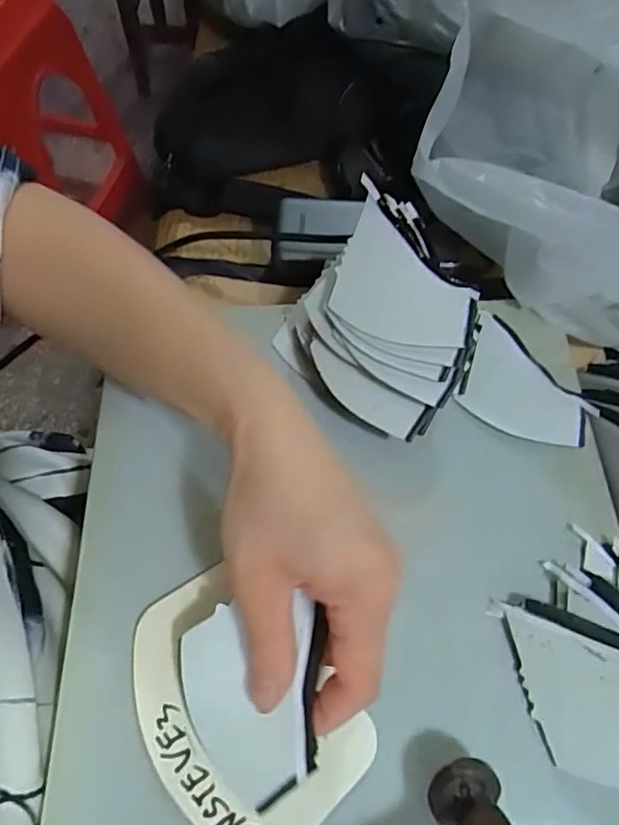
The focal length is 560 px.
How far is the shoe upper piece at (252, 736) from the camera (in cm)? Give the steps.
Opposite edges: (298, 590), (258, 813)
Actual span: about 9.7 cm
Span in the image = sqrt((298 - 258)^2 + (813 - 590)^2) = 227 px
Depth = focal length * actual span / span in the image = 560 * 9.7 / 227 = 23.9 cm
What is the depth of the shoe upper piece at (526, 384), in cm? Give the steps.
Opposite edges: (473, 351), (596, 412)
Actual span: about 8.2 cm
Span in the image = sqrt((596 - 473)^2 + (412 - 351)^2) = 137 px
Depth = focal length * actual span / span in the image = 560 * 8.2 / 137 = 33.5 cm
